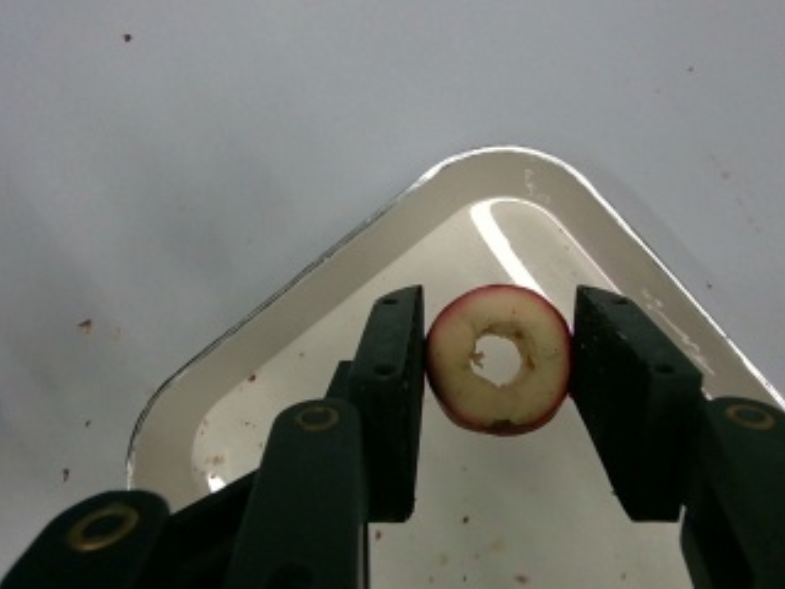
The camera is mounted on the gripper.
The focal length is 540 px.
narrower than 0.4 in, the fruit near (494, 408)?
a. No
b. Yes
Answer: a
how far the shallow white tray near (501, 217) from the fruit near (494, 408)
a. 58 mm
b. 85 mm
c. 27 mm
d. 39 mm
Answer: b
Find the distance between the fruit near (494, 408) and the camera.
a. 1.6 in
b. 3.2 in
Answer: b
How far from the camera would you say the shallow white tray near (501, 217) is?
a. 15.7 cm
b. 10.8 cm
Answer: a
